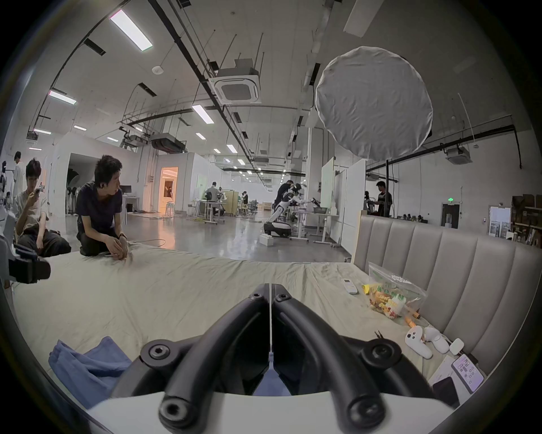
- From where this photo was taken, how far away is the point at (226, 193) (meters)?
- Roughly 6.826 m.
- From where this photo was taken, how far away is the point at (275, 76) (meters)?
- Roughly 3.726 m.
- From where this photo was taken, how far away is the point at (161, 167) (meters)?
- Roughly 6.188 m.
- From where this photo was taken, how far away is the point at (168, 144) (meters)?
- Roughly 5.402 m.
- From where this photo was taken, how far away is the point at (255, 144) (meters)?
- Roughly 7.469 m.
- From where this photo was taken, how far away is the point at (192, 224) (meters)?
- Roughly 4.740 m.
